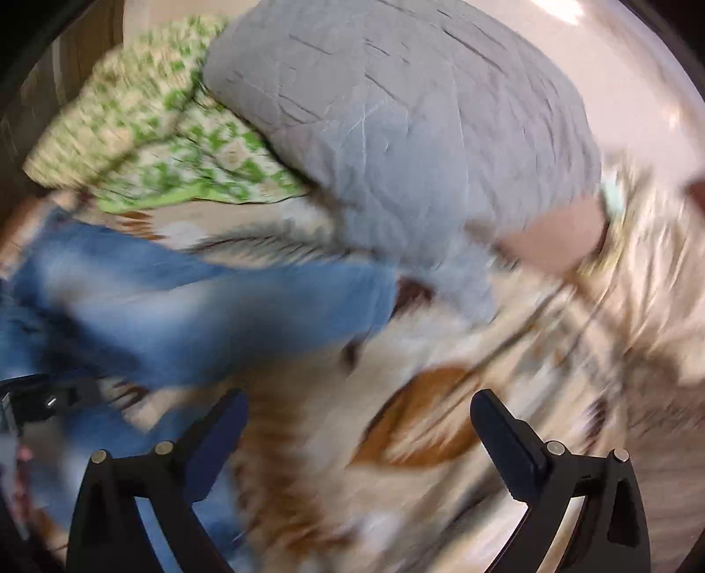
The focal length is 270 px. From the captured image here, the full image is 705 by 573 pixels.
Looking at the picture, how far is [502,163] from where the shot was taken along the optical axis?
21.2 cm

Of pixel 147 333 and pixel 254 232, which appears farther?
pixel 254 232

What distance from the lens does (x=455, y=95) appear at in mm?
191

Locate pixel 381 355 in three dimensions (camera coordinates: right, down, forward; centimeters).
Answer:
(2.3, 4.1, 25.1)

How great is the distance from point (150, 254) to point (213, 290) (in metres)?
0.13

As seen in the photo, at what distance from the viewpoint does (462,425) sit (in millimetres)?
231

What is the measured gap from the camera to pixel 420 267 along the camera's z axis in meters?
0.29

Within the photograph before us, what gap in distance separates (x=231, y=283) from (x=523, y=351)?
0.32 metres

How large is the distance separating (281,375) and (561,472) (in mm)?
216

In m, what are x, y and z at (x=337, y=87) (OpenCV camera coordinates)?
(-0.020, -0.223, 0.202)

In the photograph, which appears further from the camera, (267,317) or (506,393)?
(506,393)

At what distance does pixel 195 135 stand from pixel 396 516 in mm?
503

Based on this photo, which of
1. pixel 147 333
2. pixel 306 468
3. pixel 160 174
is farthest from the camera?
pixel 160 174

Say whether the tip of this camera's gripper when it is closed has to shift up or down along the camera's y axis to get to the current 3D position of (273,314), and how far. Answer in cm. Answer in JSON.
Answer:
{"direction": "up", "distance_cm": 3.4}

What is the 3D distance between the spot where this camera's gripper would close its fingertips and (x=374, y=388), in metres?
0.11

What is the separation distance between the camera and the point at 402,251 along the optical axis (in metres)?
0.26

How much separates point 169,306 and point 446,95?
1.020ft

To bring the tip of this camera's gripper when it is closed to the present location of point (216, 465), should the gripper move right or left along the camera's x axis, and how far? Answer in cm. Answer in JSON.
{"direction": "left", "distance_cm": 4.7}

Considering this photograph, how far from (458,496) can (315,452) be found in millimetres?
135

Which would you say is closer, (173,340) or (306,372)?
(173,340)

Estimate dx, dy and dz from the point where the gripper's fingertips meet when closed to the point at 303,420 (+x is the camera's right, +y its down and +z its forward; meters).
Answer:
(-0.046, 0.055, 0.083)

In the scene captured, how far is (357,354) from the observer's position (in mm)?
247

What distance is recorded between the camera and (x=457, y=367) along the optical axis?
25.8 centimetres

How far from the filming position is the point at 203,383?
197mm

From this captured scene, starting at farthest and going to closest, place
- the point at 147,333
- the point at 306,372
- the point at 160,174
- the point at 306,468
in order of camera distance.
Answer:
the point at 160,174 > the point at 306,372 > the point at 306,468 > the point at 147,333

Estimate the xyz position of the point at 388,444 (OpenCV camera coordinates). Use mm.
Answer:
(28, 115, 214)

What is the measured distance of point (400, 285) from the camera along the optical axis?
0.938ft
